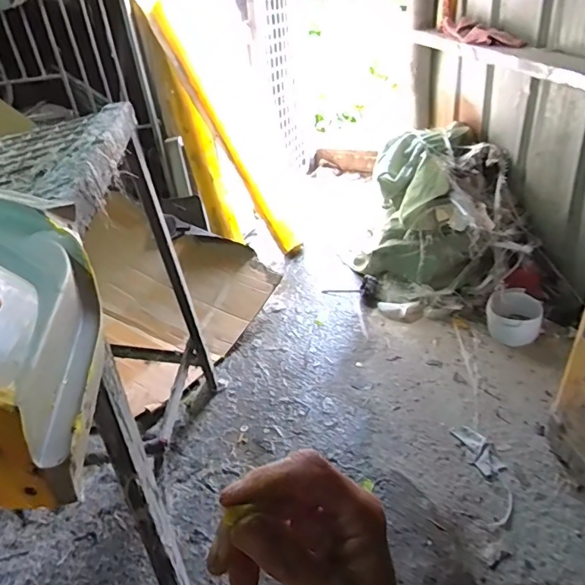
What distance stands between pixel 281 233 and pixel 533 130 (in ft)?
3.251

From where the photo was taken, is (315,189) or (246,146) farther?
(315,189)

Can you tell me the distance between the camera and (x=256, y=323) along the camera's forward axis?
64.41 inches

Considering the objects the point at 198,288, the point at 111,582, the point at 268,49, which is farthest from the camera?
the point at 268,49

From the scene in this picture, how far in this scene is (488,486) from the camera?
1062mm

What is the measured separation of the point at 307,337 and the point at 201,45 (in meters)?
1.245

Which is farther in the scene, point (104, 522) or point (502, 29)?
point (502, 29)

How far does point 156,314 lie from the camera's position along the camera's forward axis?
5.944 feet

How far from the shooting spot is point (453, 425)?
1200 mm

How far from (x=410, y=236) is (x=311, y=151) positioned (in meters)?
1.297

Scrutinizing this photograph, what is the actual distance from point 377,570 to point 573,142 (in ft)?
4.935

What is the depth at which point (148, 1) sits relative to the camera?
1.693 m

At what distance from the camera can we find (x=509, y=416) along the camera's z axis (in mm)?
1205

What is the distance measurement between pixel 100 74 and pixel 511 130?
1455 millimetres

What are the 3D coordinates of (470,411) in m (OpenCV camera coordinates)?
(0.456, 0.304, 1.236)

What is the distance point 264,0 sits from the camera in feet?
6.350

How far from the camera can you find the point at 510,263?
59.04 inches

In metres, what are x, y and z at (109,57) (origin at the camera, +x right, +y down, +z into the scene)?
(-0.655, -0.840, 1.723)

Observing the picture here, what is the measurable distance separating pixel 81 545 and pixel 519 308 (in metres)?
1.289

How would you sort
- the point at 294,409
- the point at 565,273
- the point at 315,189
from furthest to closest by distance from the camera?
the point at 315,189
the point at 565,273
the point at 294,409

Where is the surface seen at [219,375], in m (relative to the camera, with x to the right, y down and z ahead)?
(-0.218, 0.248, 1.438)

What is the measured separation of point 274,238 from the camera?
2.038 m

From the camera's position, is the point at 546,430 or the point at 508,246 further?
the point at 508,246
